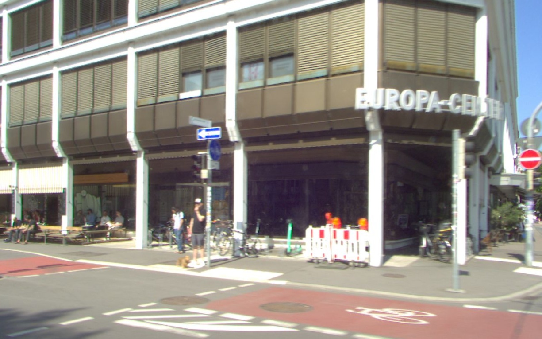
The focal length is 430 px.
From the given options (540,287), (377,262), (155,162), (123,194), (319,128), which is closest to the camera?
(540,287)

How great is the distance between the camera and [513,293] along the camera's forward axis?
898cm

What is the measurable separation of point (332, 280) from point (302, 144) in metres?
4.78

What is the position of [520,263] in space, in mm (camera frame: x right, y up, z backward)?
(8313, -3001, -14310)

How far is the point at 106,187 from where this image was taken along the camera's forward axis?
2582 cm

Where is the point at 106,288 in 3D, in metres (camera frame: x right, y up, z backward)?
(-3.33, -2.32, -8.65)

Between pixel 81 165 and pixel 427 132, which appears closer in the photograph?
pixel 427 132

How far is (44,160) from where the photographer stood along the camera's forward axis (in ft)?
68.6

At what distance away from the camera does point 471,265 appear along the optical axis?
1292cm

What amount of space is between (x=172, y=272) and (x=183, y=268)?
1.64 ft

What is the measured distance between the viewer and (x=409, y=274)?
36.0 feet

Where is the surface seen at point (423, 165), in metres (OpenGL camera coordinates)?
(7.04, 0.16, -20.18)

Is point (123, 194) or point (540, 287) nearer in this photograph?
point (540, 287)

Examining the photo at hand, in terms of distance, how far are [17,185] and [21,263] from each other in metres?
10.3

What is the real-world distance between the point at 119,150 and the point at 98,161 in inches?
57.7

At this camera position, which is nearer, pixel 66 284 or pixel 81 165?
pixel 66 284

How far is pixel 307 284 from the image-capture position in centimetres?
954

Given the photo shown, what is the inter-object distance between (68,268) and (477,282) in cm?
1041

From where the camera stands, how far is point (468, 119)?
12734 mm

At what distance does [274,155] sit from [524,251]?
39.9 feet

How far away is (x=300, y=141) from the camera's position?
1443 centimetres

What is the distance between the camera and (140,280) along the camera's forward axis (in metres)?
9.85

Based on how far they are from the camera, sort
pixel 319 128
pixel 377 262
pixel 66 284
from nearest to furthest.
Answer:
pixel 66 284, pixel 377 262, pixel 319 128
